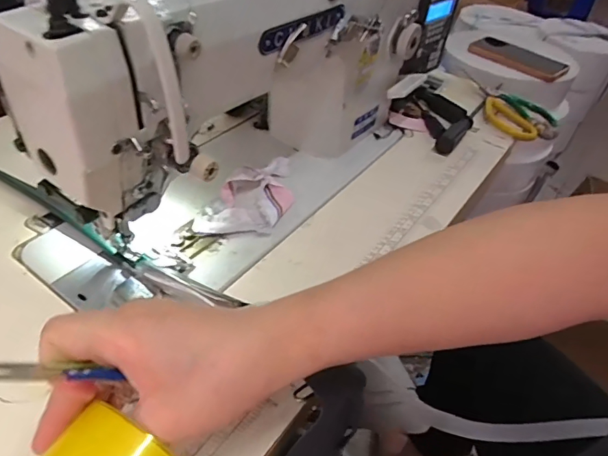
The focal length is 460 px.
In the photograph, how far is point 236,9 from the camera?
342 millimetres

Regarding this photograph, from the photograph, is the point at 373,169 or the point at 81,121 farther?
the point at 373,169

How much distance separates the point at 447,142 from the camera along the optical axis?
60.2cm

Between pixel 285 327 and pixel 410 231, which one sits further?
pixel 410 231

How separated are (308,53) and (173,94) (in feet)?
0.631

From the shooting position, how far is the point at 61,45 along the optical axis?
0.837 feet

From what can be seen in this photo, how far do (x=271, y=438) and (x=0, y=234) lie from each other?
32.7 centimetres

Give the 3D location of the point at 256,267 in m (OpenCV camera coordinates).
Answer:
(-0.046, 0.038, 0.442)

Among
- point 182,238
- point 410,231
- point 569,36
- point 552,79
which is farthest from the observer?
point 569,36

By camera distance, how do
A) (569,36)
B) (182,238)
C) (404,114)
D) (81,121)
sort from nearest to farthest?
(81,121), (182,238), (404,114), (569,36)

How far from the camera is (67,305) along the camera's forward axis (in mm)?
384

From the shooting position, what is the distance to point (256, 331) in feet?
0.812

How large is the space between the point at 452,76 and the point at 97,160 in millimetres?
661

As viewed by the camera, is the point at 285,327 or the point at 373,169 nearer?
the point at 285,327

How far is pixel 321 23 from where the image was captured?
41.9cm

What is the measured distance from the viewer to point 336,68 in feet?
1.647

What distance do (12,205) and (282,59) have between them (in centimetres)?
31.3

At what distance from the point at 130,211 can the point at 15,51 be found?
137 millimetres

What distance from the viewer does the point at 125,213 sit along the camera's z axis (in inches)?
14.42

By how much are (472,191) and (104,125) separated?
43.0 centimetres

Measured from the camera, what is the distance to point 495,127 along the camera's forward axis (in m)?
0.684

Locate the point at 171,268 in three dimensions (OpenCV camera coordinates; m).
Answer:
(-0.120, 0.036, 0.412)

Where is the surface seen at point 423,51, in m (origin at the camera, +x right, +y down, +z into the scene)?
(0.155, -0.230, 0.616)
